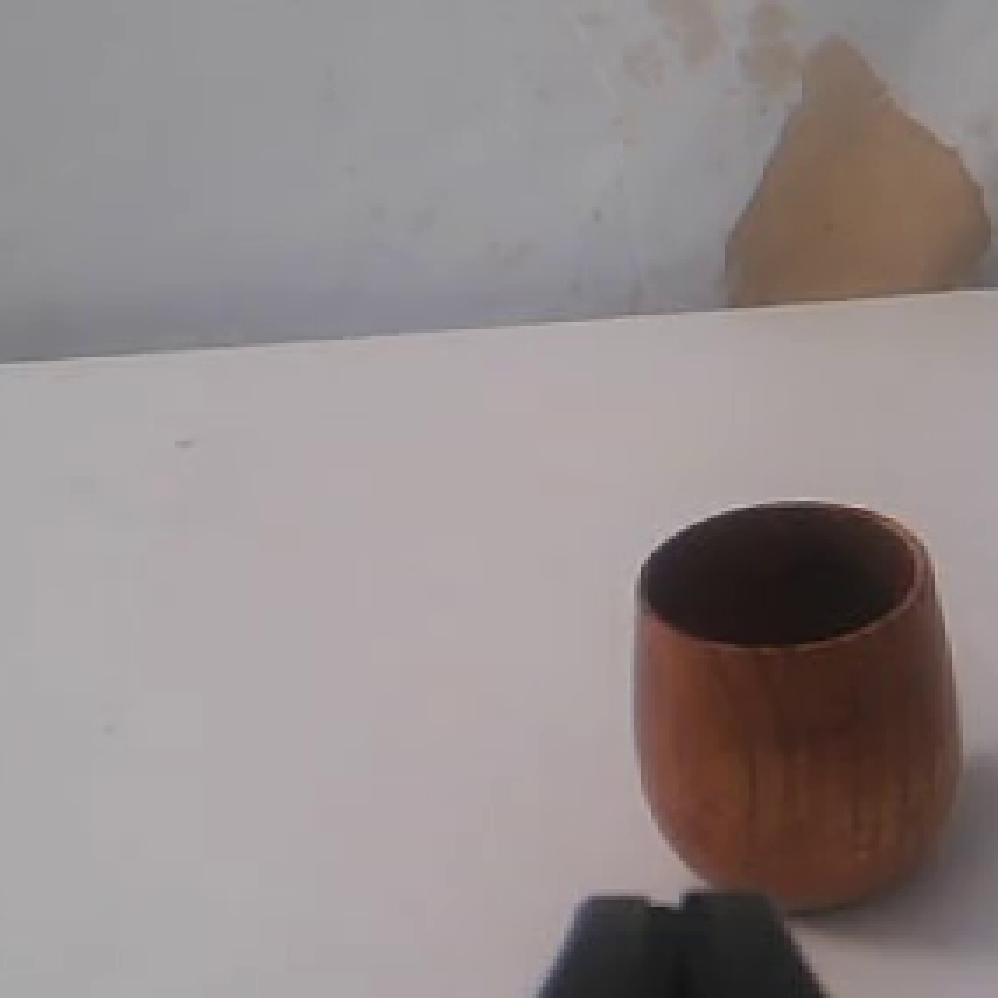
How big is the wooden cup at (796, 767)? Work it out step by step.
Actual size ≈ 9.4 cm
Edges: (796, 506), (796, 908)
Size in the image = 908 − 506 = 402 px
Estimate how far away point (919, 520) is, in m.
0.550
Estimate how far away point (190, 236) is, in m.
0.748
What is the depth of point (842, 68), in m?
0.681
